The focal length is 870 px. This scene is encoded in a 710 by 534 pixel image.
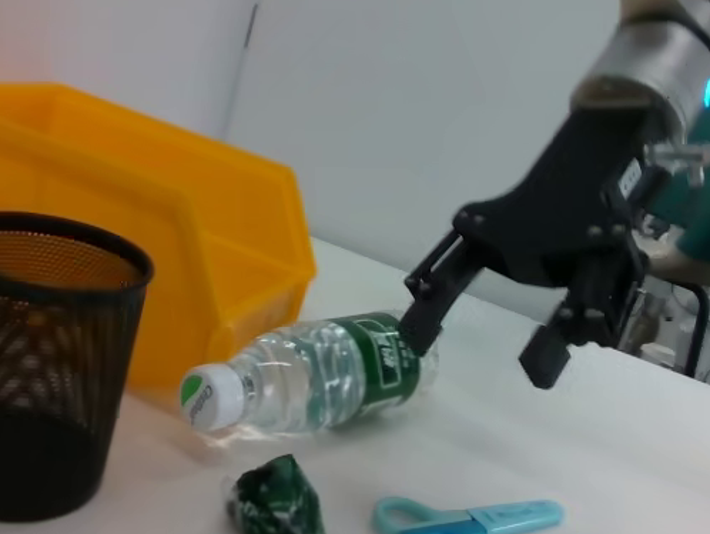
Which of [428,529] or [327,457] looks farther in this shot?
[327,457]

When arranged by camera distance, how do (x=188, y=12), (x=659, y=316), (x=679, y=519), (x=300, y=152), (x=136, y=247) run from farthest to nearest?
(x=659, y=316)
(x=300, y=152)
(x=188, y=12)
(x=679, y=519)
(x=136, y=247)

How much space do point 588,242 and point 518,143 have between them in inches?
17.50

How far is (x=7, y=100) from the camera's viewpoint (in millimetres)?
536

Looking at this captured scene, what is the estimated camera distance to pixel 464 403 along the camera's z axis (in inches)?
23.28

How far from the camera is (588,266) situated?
1.288 feet

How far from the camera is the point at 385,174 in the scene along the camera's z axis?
85.3 centimetres

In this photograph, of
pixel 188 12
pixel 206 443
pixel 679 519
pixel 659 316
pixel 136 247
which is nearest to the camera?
pixel 136 247

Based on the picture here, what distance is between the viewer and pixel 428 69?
82.0 cm

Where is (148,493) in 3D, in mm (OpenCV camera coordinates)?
(-93, 102, 392)

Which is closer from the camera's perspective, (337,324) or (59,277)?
(59,277)

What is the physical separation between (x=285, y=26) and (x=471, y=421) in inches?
18.08

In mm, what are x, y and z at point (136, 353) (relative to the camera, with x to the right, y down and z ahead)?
(-118, 47, 468)

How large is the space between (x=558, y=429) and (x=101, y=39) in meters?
0.423

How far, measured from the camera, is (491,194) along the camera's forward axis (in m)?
0.833

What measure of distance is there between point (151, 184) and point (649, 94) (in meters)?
0.246

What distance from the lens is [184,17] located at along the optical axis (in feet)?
2.392

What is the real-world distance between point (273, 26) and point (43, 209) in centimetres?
44.7

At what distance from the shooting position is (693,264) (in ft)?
4.565

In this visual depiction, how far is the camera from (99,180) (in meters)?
0.444

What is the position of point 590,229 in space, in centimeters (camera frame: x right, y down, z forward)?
(10.4, -1.7, 38.8)

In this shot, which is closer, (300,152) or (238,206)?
(238,206)

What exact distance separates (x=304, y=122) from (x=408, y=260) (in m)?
0.173
